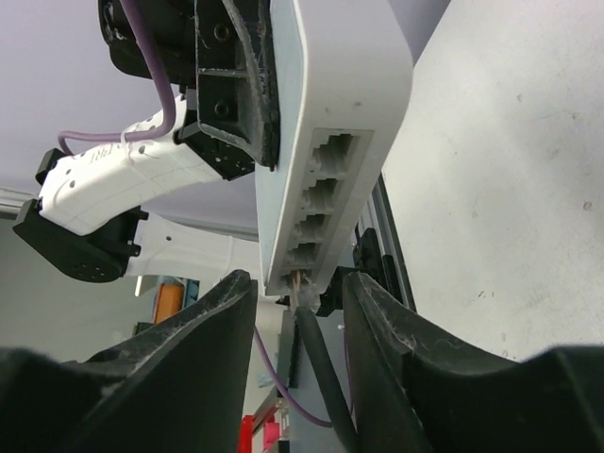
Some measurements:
Depth reading at the spot at pixel column 135, row 197? Give it in cm. Return JSON.
Answer:
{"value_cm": 37.1}
Measure how far the spot at pixel column 479, row 25 and the spot at pixel column 519, row 223 are from each other. Give it in cm. Return JSON.
Answer:
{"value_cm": 25.0}
How far back from the lens is the spot at pixel column 20, row 34? Give it in cm. Return JSON.
Answer:
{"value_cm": 57.7}
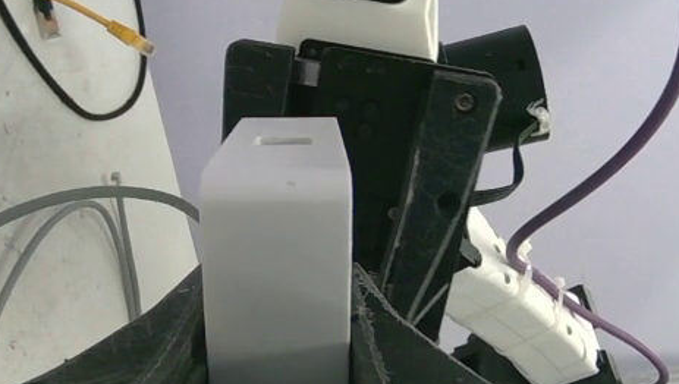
Depth reading at the spot at pixel column 157, row 43? Give it in cm. Return JSON.
Answer:
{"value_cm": 80.1}
Measure how far the spot at pixel column 637, row 318 and the spot at pixel column 96, row 54 are from each other. Give it in cm. Return JSON.
Answer:
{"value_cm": 84.1}
How far back from the lens is the spot at pixel column 141, row 213? Give it in cm. Return JSON.
Answer:
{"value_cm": 68.8}
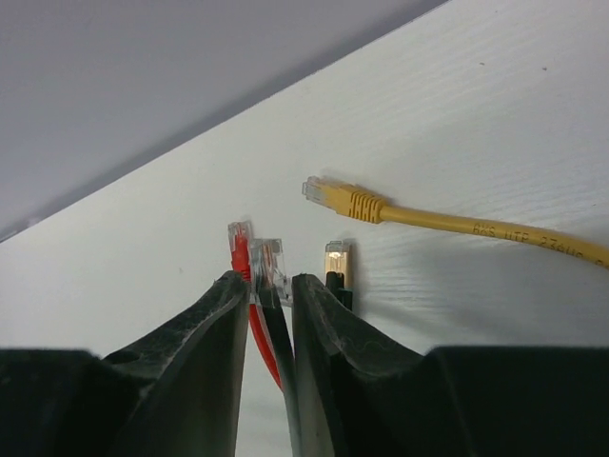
Depth reading at the spot at pixel column 242, row 176? Give it in cm. Return JSON.
Answer:
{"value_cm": 25.5}
Measure how far the spot at pixel column 292, row 134 and the spot at pixel column 135, row 114 are from each other. Give it in cm. Return JSON.
Answer:
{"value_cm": 10.5}
How far back from the lens is the spot at pixel column 48, row 61? Give it in cm. Return JSON.
Answer:
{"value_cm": 18.2}
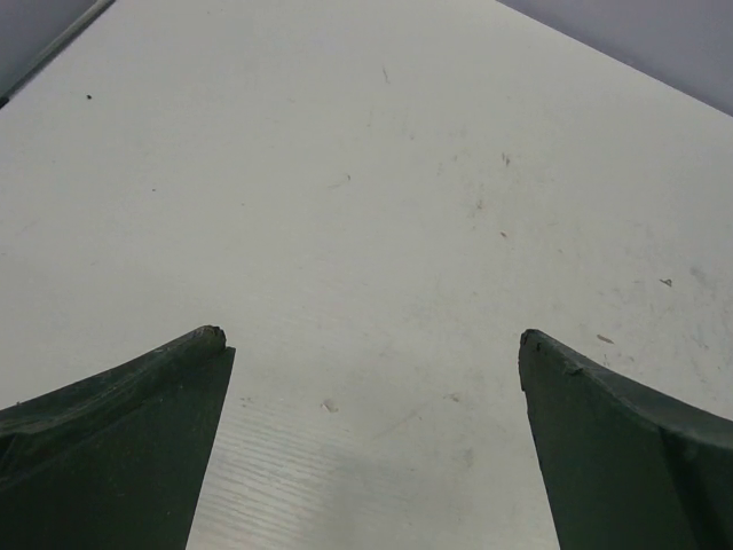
Depth reading at the spot at pixel column 316, row 204? Give it in cm. Return JSON.
Answer:
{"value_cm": 31.5}
Measure how far the spot at pixel column 239, row 110 and the spot at pixel column 152, row 455 are from each other. Give it in cm. Return JSON.
Answer:
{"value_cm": 27.9}
How far back from the lens is the spot at pixel column 423, row 397? Give it in cm. Return JSON.
Answer:
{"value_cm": 26.9}
